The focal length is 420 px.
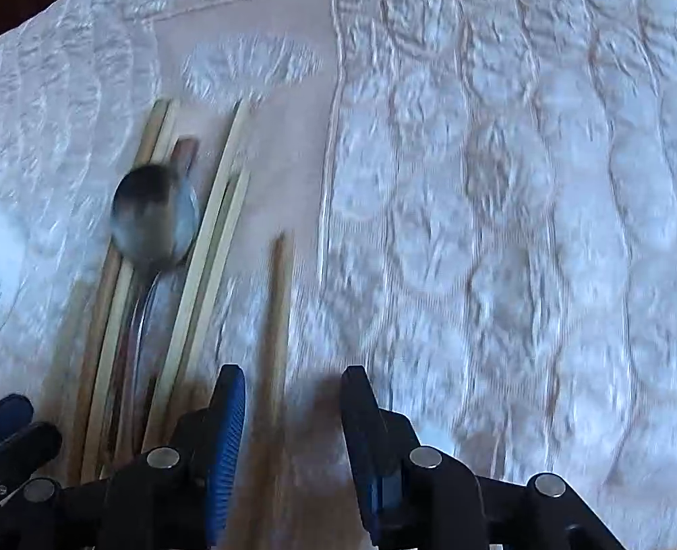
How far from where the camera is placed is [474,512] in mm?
64

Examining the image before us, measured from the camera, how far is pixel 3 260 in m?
0.180

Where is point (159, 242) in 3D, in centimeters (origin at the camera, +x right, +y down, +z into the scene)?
(-6.5, -1.2, 14.3)

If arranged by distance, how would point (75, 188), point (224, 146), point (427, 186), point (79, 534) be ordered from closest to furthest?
point (79, 534) < point (427, 186) < point (224, 146) < point (75, 188)

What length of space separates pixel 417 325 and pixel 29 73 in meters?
0.290

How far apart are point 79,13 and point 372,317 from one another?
24.3cm

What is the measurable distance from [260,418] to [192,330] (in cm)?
4.3

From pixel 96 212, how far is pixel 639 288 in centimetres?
23.4

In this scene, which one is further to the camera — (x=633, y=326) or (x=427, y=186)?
(x=427, y=186)

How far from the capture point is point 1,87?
0.210 meters

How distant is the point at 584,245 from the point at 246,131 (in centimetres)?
13.8

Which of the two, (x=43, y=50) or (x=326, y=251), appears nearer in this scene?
(x=326, y=251)

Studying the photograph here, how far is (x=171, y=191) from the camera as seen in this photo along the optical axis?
0.463 feet

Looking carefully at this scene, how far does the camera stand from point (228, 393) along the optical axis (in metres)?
0.106

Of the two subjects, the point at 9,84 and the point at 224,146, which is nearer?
the point at 224,146

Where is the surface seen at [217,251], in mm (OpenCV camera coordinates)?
(-46, -9, 154)

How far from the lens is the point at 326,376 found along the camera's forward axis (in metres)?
0.132

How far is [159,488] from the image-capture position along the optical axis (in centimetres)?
6.8

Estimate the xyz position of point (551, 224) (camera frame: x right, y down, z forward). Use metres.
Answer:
(0.071, -0.017, 0.125)

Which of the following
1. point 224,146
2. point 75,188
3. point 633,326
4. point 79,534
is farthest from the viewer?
point 75,188

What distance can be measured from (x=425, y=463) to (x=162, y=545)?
5.4 centimetres

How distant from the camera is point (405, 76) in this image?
150 millimetres

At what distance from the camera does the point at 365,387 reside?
0.112m
